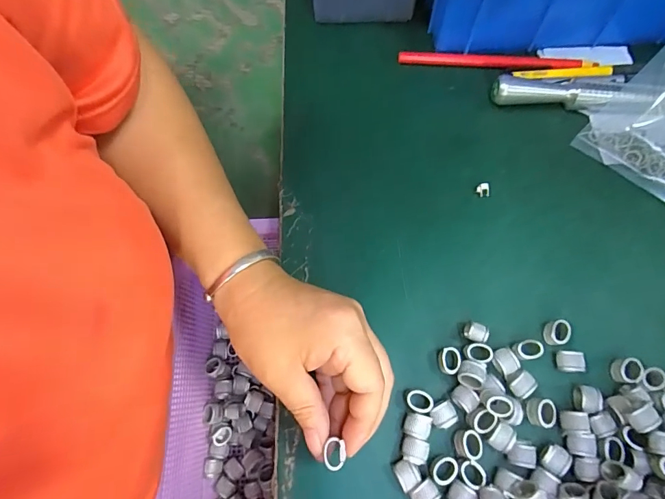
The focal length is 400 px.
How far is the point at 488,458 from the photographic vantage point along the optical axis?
10.01 inches

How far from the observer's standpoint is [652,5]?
12.07 inches

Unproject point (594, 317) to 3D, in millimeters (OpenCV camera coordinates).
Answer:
(183, 48, 281)

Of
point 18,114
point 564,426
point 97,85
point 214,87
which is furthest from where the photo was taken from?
point 214,87

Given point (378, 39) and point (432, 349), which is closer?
point (432, 349)

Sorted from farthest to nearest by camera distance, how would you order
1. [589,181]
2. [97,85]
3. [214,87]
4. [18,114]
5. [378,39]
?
1. [214,87]
2. [378,39]
3. [589,181]
4. [97,85]
5. [18,114]

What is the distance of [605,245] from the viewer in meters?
0.295

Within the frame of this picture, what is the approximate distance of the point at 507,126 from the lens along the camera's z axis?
0.327m

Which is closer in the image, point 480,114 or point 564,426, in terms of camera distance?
point 564,426

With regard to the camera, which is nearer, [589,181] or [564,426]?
[564,426]

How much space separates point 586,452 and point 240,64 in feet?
4.511

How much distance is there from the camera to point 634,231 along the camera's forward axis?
0.977 ft

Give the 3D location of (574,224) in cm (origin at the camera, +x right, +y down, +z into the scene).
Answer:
(18.1, -1.9, 30.1)

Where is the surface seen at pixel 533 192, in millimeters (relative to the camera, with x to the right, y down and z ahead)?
(153, -44, 308)

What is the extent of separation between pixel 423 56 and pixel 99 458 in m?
0.357

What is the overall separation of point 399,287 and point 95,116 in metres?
0.214

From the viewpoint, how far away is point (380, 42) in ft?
1.193

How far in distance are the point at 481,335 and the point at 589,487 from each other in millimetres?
103

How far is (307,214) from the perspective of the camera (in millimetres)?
312

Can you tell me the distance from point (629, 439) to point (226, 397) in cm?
29.0

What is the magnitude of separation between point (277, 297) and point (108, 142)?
133 mm

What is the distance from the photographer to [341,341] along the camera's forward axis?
0.212 meters

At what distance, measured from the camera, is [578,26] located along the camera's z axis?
1.073 feet
